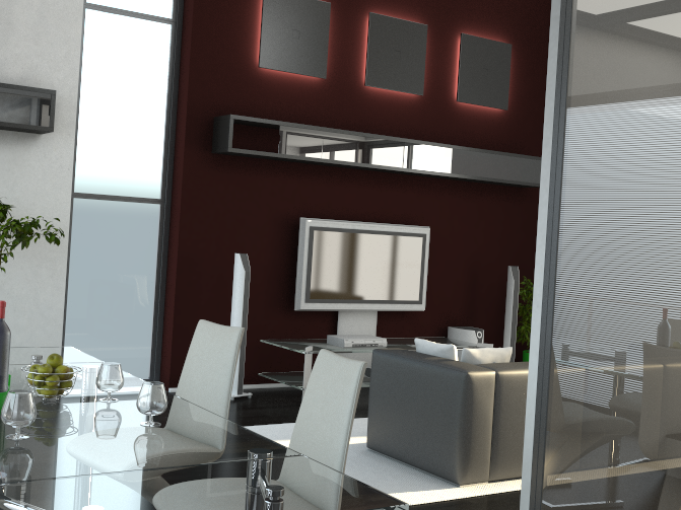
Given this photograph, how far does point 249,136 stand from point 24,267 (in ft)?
7.05

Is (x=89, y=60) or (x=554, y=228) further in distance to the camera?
(x=89, y=60)

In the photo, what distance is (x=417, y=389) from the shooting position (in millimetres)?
5352

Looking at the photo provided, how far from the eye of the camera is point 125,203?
23.9 feet

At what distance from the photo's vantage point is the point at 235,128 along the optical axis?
24.8 feet

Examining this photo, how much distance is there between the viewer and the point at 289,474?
2.41 metres

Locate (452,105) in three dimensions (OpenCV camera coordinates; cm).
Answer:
(110, -147, 886)

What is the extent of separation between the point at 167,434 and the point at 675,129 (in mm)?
1982

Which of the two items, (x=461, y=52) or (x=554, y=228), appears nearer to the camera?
(x=554, y=228)

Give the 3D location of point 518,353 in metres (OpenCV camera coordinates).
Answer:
(1.87, 1.03, 9.54)

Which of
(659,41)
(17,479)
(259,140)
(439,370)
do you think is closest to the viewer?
(17,479)

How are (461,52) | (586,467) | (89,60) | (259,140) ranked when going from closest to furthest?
(586,467), (89,60), (259,140), (461,52)

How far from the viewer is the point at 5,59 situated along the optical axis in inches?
256

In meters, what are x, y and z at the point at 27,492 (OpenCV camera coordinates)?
(-0.73, 0.55, 2.10)

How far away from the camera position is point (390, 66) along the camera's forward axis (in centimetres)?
835

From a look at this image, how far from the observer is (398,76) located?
840 centimetres

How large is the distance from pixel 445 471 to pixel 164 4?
176 inches

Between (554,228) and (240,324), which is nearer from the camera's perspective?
(554,228)

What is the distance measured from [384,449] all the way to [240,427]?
9.32ft

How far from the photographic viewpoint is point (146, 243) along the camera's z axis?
7.41 meters

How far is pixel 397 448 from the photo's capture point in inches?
217

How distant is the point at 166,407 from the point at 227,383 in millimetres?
575

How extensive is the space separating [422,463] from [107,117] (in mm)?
3794
